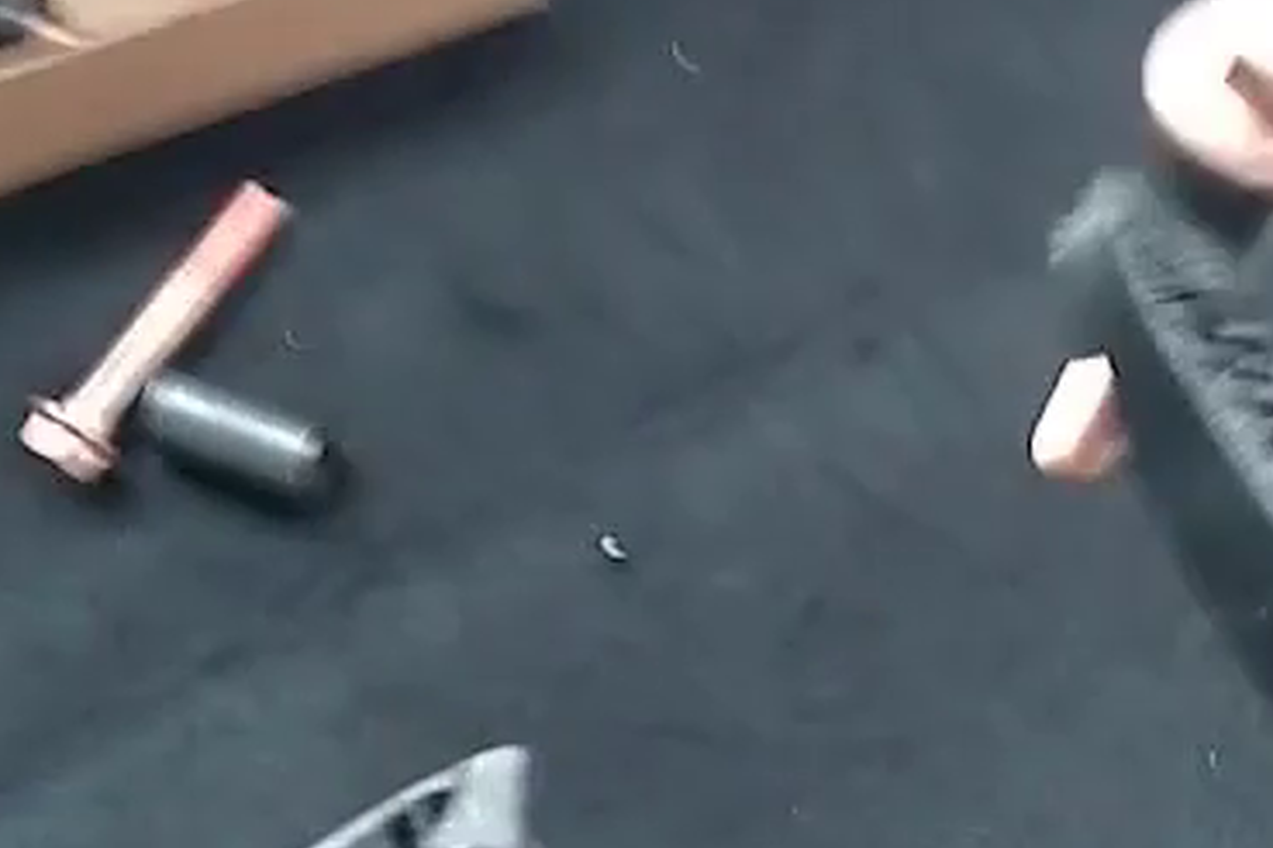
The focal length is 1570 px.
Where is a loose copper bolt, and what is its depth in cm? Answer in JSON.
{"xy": [160, 336], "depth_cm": 33.0}
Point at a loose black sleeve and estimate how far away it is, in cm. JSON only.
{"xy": [229, 439], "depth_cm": 32.6}
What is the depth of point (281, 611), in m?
0.321
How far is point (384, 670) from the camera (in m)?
0.318
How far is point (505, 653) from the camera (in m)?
0.319
